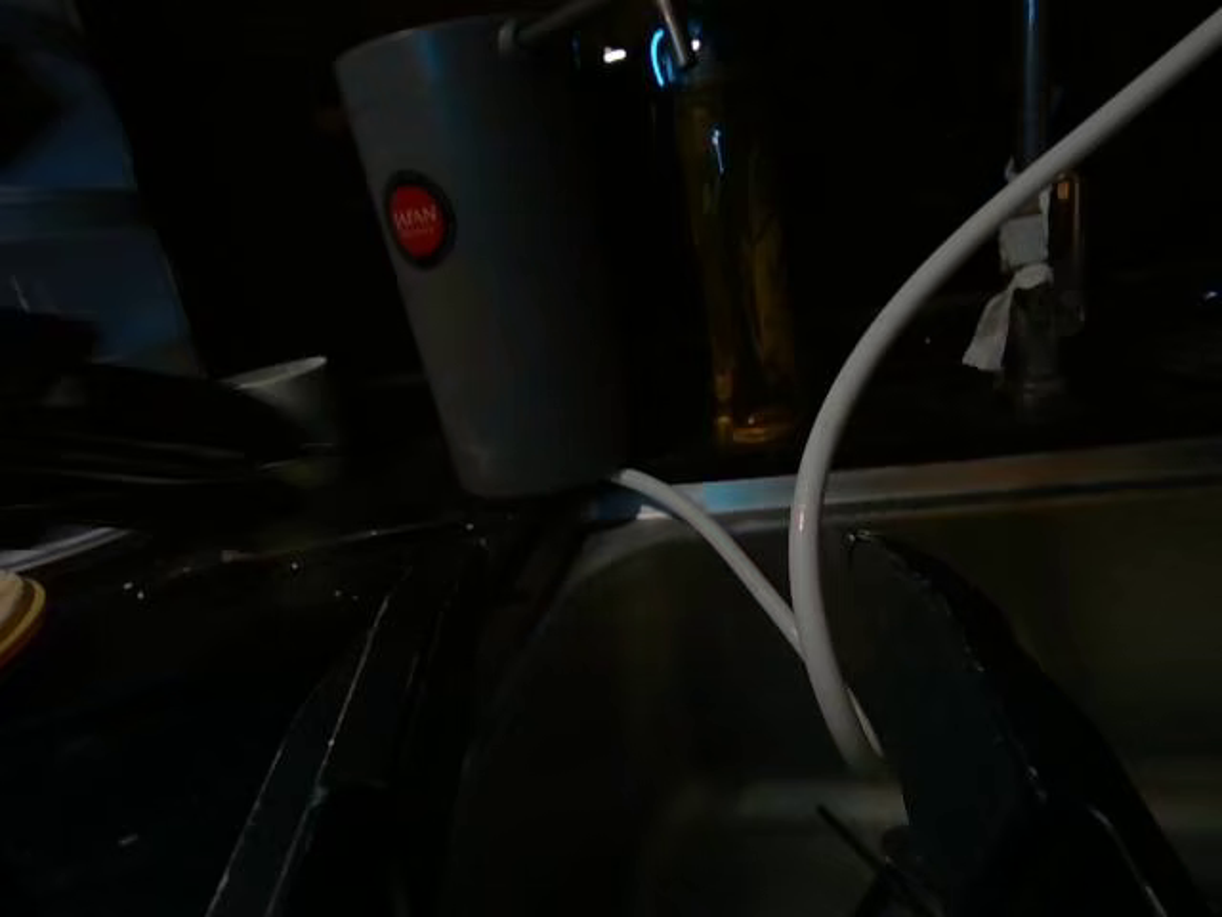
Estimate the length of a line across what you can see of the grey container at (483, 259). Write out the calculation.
Real size ≈ 10.9 cm
Endpoints: (399, 284), (595, 228)
Apparent size = √((595 - 399)² + (284 - 228)²) = 204 px
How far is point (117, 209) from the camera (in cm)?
50.5
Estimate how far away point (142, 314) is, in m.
0.529
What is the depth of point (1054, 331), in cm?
40.9
